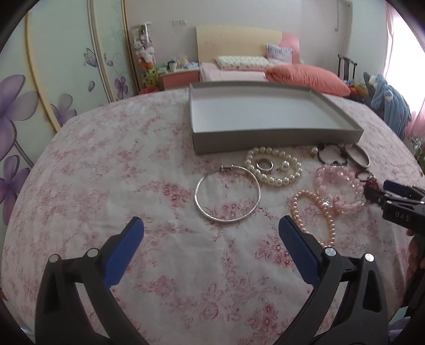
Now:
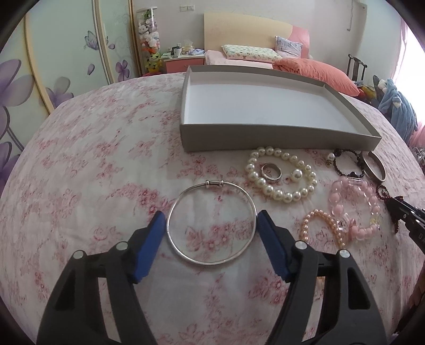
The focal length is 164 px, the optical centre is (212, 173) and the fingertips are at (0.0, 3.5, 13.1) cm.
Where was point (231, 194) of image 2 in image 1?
[235, 182]
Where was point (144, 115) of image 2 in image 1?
[157, 127]
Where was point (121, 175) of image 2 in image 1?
[145, 175]
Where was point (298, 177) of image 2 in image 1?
[286, 167]
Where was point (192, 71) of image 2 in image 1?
[194, 87]
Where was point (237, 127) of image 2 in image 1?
[235, 132]
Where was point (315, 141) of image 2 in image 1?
[302, 138]
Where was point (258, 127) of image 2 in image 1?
[255, 131]
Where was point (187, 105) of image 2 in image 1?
[193, 118]
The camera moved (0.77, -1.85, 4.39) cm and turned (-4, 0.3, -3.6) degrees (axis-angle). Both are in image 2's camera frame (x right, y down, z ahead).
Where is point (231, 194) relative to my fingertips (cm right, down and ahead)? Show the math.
Same point in image 1: (235, 182)
Lens distortion: small
With the camera's turn undone = (235, 182) rotated by (4, -0.3, 3.6) degrees = (234, 172)
Disparity in y = 172 - 194 = -22 px
Pixels from centre = 172 - 173 = -1 px
Depth = (focal length × move down - pixels from centre × move ahead) / disparity = (164 × (-1.85) - (-1) × 4.39) / (-22) = (-303.4 - (-4.39)) / (-22) = -299.01 / (-22) = 13.6 cm
Right of the camera = (x - centre x) × depth / focal length = (231 - 212) × 13.6 / 164 = 1.6 cm
Down from the camera = (y - centre y) × depth / focal length = (194 - 173) × 13.6 / 164 = 1.7 cm
Offset = (right, down, depth) - fingertips = (1.6, 1.7, 13.6) - (0.0, 3.5, 13.1) = (1.6, -1.8, 0.5) cm
Between the fingers? maybe
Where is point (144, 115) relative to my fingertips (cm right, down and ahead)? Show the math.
Same point in image 1: (157, 127)
Lens distortion: too large to triangulate
Depth ≈ 21.2 cm
Right of the camera ≈ -9.7 cm
Down from the camera ≈ -8.3 cm
Offset = (right, down, depth) - fingertips = (-9.7, -8.3, 21.2) - (0.0, 3.5, 13.1) = (-9.7, -11.8, 8.1) cm
Between the fingers? no
